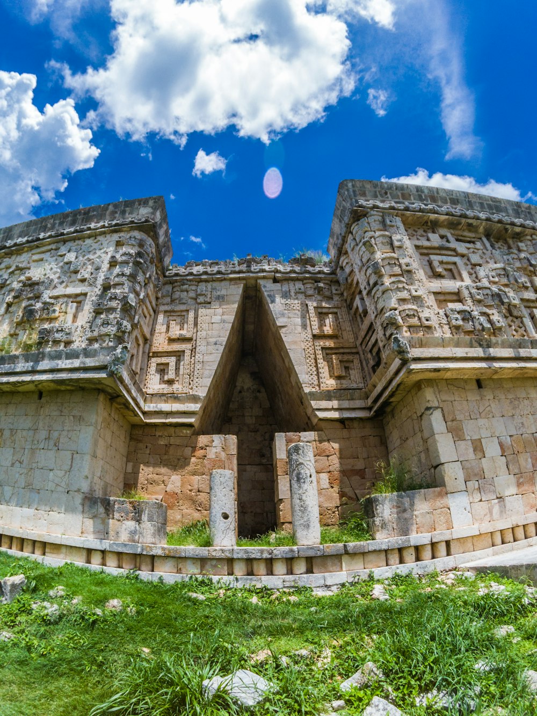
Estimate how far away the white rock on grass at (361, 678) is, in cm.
322.1
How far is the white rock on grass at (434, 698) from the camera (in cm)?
294.5
